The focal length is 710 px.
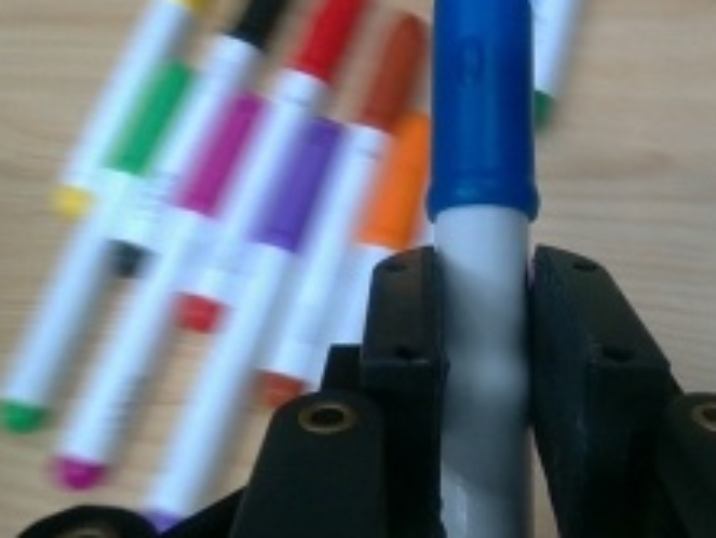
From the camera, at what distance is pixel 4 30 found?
0.312 metres

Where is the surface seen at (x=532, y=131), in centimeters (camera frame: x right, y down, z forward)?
(2.9, -2.3, 11.5)

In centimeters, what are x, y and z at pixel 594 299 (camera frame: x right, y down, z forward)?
(3.0, 0.4, 8.7)

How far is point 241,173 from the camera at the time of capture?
0.228m

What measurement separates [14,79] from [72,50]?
0.027 m

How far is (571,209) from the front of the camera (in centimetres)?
20.5

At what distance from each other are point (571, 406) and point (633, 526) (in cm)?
1.5

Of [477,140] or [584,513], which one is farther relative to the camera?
[477,140]

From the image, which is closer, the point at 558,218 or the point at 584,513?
the point at 584,513

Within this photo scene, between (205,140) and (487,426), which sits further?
(205,140)

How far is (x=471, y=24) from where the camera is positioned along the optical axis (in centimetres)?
11.6

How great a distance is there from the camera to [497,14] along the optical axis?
0.116m

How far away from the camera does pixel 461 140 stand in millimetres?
110

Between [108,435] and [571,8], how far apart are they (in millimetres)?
193

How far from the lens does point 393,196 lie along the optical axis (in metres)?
0.207

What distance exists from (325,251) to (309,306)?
0.017 meters

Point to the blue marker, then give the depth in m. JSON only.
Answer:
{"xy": [481, 98], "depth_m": 0.111}

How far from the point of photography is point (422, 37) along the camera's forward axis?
0.757 ft
